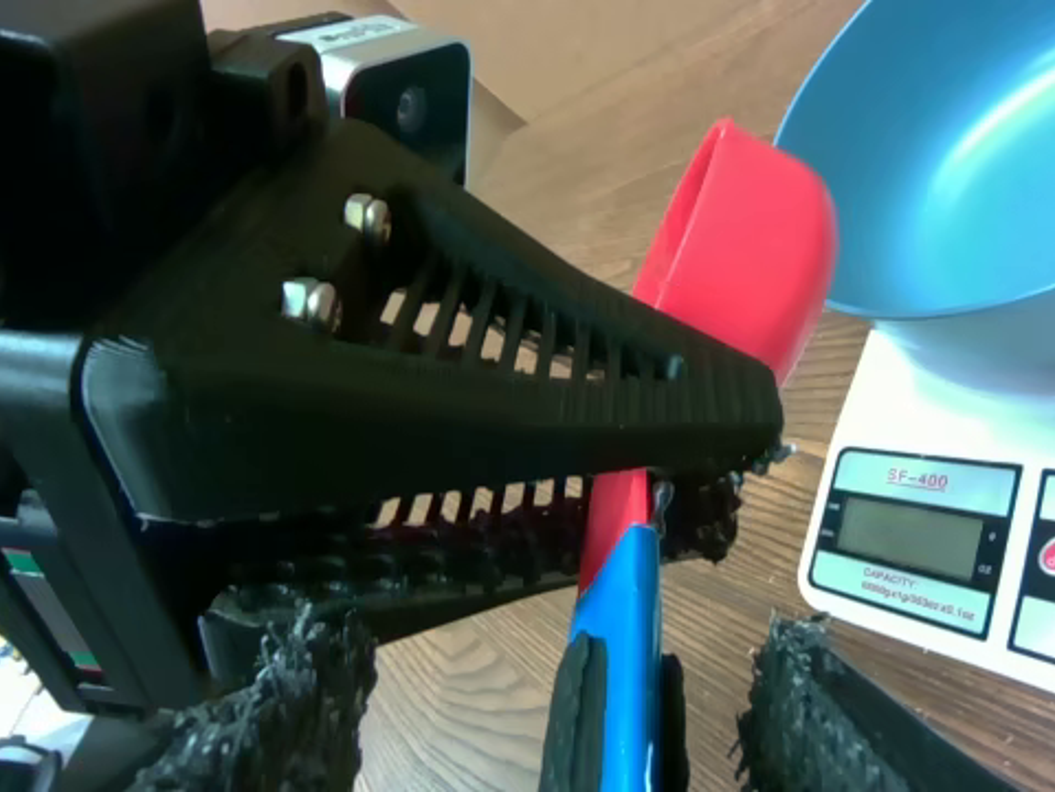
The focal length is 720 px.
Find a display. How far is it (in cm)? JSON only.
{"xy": [919, 537], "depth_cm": 24.1}
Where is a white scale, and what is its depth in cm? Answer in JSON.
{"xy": [1047, 540], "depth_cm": 21.0}
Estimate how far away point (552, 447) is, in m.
0.083
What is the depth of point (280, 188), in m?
0.089
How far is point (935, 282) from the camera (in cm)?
26.1
